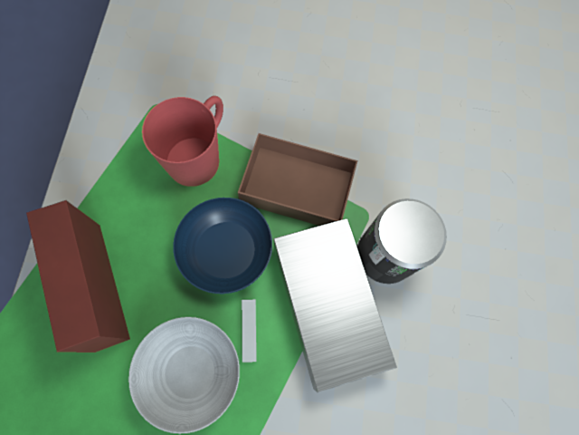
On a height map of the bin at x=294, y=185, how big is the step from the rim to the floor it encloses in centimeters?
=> 3.7
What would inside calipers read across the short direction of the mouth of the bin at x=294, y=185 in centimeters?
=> 7.9
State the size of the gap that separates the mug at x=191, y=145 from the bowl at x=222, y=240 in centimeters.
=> 3.3
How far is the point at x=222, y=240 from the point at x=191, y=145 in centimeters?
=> 13.7
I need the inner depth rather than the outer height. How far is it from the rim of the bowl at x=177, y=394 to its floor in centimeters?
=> 3.2
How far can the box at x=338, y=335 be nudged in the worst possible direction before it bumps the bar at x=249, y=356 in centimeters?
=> 3.8
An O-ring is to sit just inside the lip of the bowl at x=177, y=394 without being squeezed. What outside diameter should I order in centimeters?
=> 11.4
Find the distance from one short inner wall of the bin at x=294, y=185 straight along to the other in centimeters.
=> 12.5
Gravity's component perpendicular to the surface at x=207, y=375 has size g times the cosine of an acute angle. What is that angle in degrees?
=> 0
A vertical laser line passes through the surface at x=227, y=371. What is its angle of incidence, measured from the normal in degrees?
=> 45
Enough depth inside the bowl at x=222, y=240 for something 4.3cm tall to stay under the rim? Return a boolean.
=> False
